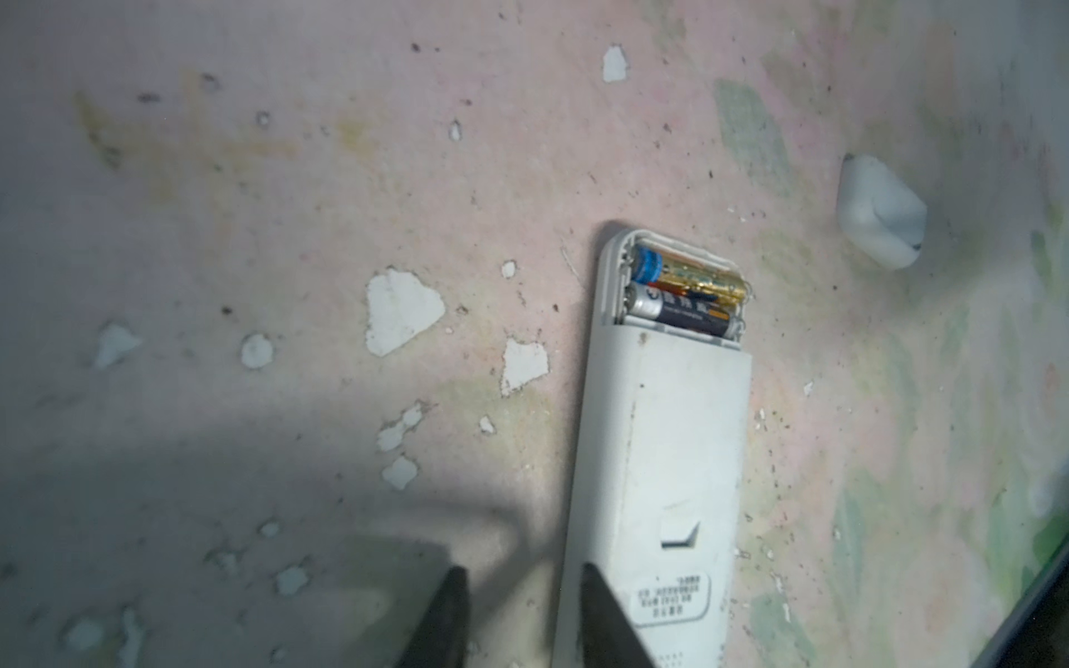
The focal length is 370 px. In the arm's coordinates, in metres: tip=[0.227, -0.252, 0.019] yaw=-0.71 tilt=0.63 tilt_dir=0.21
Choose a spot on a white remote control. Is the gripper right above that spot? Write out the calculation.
White remote control: at (653, 462)
Going straight down, the gripper lands at: (501, 563)
Error right in the image ≈ 0.037 m
Error up in the image ≈ 0.026 m
Image right, in the arm's axes = (cos(yaw), sin(yaw)) = (cos(-0.71), sin(-0.71)) = (0.758, -0.652)
Image up, in the arm's axes = (-sin(yaw), cos(yaw)) = (0.652, 0.758)
Move = error right × image right + error up × image up = 0.037 × (0.758, -0.652) + 0.026 × (0.652, 0.758) = (0.045, -0.004) m
Goal = tip + move = (0.227, -0.252) + (0.045, -0.004) = (0.272, -0.256) m
Distance to move = √(0.045² + (-0.004)²) = 0.045 m
Lined up (within 0.02 m)? 0.045 ≥ 0.02, so no
